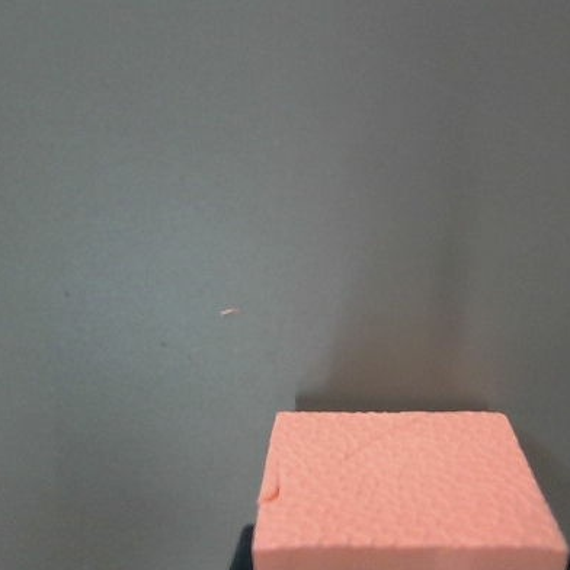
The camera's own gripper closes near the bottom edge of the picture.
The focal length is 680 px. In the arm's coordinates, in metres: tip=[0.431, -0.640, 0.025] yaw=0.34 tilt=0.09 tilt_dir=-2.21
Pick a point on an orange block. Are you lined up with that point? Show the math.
Orange block: at (410, 543)
Where the gripper would land: (396, 516)
Gap right in the image ≈ 0.004 m
Gap up in the image ≈ 0.025 m, after correcting for the viewing angle (in raw pixels, the point is below the landing spot)
Image right, in the arm's axes = (cos(yaw), sin(yaw)) = (cos(0.34), sin(0.34)) = (0.943, 0.333)
Image up, in the arm's axes = (-sin(yaw), cos(yaw)) = (-0.333, 0.943)
Move = gap right · image right + gap up · image up = 0.004 · (0.943, 0.333) + 0.025 · (-0.333, 0.943) = (-0.005, 0.025) m
New position = tip + move = (0.431, -0.640) + (-0.005, 0.025) = (0.426, -0.615) m
Distance to move = √((-0.005)² + 0.025²) = 0.025 m
Lined up (within 0.02 m)? 0.025 ≥ 0.02, so no
